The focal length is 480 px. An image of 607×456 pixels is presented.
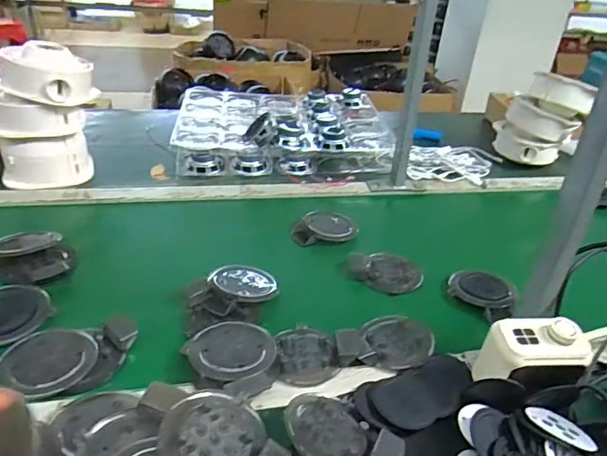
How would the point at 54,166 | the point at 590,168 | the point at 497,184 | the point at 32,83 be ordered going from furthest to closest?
the point at 497,184 > the point at 54,166 > the point at 32,83 > the point at 590,168

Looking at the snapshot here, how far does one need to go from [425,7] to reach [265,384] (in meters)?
0.611

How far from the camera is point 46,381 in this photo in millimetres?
472

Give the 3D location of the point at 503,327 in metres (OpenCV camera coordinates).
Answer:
(0.192, 0.096, 0.458)

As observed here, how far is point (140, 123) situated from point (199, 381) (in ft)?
2.471

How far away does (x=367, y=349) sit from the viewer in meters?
0.527

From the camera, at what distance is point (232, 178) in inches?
35.74

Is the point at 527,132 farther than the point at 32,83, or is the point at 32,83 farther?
the point at 527,132

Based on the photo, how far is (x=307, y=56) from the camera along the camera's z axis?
202.1 cm

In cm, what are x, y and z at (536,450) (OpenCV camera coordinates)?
(19.7, 18.8, 39.9)

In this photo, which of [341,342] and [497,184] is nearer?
[341,342]

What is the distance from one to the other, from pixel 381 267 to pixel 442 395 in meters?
0.235

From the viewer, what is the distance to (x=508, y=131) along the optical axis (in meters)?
1.029

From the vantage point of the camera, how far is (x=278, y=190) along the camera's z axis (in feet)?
2.805

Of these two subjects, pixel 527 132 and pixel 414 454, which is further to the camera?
pixel 527 132

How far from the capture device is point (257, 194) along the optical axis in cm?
85.0

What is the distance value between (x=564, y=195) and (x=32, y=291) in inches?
23.10

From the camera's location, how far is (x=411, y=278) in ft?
2.200

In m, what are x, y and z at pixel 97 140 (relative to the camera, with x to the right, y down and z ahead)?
(-0.410, -0.175, 0.988)

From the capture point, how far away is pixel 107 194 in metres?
0.803

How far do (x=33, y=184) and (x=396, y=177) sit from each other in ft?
2.026

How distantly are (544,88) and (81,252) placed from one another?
0.924 metres

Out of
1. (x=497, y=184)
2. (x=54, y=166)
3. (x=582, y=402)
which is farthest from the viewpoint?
(x=497, y=184)
